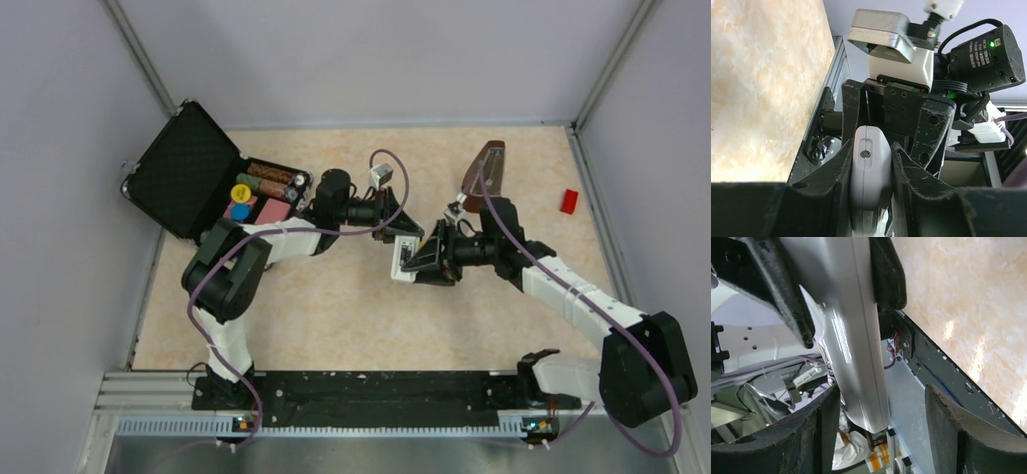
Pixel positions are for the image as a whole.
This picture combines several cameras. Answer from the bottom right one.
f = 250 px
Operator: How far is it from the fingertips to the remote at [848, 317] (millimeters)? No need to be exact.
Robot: around 78 mm
